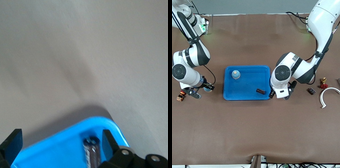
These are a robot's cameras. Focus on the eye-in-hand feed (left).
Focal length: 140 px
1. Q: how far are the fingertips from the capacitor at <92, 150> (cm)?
Approximately 8.2 cm
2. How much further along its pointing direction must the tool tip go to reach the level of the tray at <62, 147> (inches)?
Approximately 3.3 in
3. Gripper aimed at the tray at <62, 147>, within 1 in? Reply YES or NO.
NO
